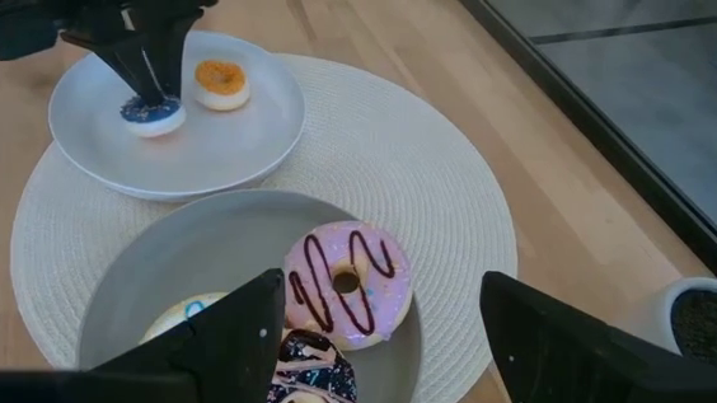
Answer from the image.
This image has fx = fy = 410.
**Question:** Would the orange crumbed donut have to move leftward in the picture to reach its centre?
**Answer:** no

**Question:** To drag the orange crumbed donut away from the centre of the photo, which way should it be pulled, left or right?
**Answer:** left

